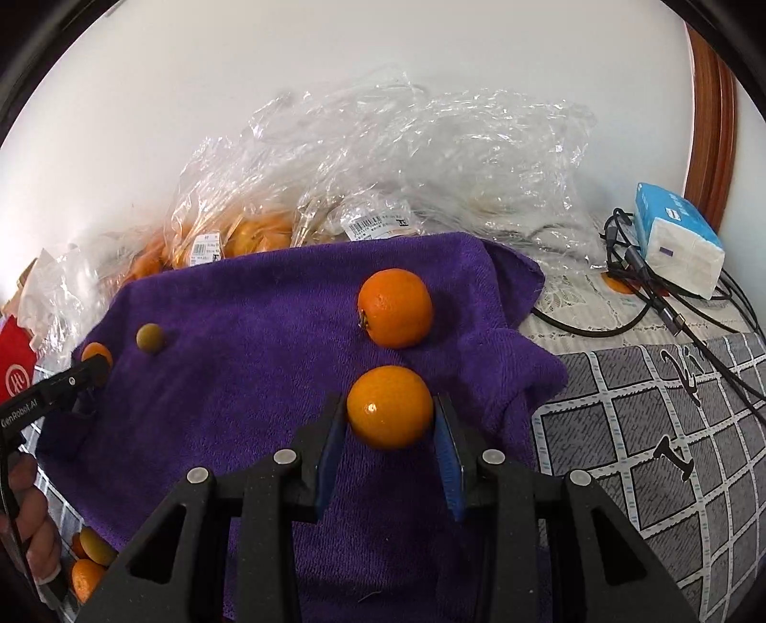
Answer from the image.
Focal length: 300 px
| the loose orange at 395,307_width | 37 mm |
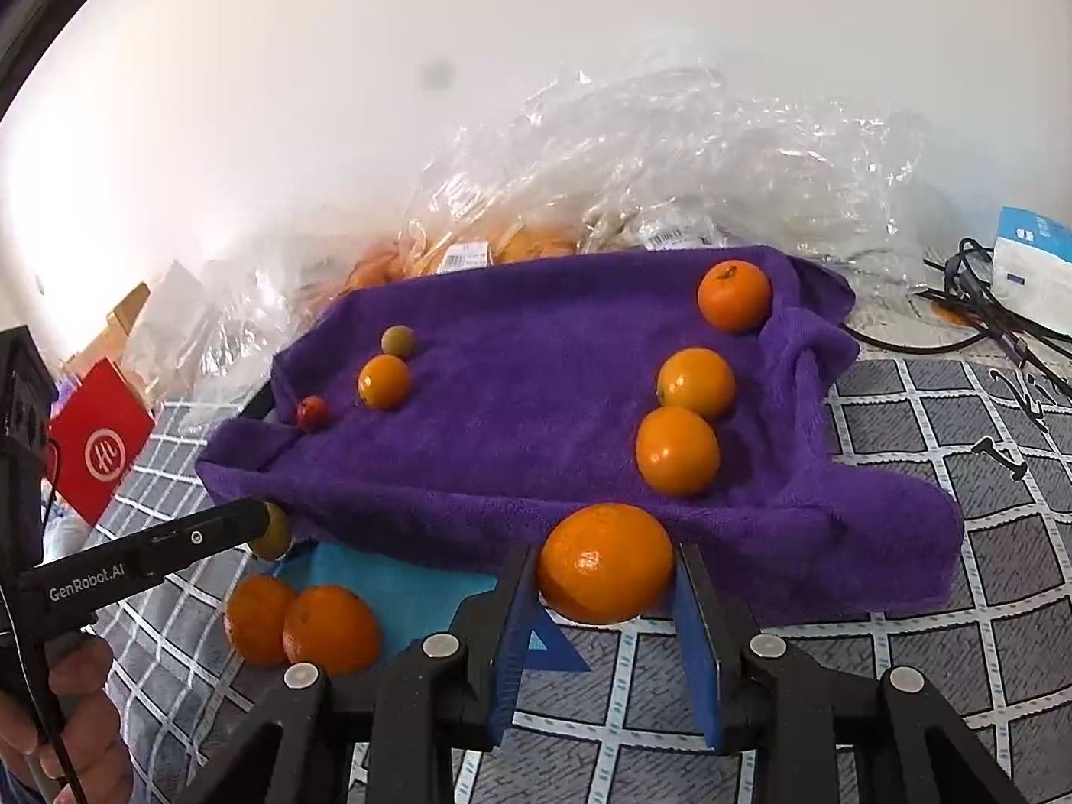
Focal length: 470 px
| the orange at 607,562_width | 33 mm |
